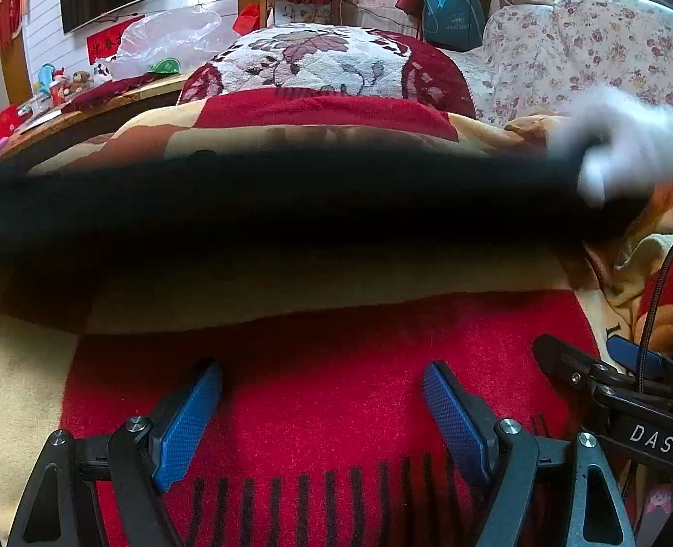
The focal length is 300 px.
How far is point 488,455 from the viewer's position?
6.1 centimetres

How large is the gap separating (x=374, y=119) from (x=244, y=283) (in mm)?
286

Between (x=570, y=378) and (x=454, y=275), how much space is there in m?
0.08

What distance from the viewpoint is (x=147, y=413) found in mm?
87

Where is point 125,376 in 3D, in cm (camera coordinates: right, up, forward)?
(-8.6, -4.1, 9.6)

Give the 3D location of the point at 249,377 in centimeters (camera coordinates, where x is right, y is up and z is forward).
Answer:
(-3.3, -4.0, 10.6)

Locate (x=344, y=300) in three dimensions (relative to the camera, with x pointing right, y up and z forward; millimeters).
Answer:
(4, -12, 135)

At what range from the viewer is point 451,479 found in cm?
8.3

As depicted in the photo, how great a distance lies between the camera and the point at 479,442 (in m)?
0.07

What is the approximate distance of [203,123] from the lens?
272 mm

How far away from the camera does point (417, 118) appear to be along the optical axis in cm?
33.9

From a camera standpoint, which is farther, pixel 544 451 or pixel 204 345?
pixel 204 345

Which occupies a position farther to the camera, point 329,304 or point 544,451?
point 329,304

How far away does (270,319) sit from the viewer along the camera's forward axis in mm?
125

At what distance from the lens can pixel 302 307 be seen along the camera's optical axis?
0.427 feet

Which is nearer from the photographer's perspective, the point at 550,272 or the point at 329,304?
the point at 329,304

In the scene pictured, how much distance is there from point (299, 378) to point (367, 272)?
6.3 centimetres

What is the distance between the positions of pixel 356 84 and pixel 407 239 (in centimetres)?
36.7

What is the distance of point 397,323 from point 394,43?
56.9cm

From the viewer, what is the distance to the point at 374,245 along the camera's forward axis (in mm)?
159

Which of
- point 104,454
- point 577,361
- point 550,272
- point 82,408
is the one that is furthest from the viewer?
point 550,272

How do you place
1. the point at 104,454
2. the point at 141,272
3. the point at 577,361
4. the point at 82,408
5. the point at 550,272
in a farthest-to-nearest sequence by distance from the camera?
1. the point at 550,272
2. the point at 141,272
3. the point at 577,361
4. the point at 82,408
5. the point at 104,454

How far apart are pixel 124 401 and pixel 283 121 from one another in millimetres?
293
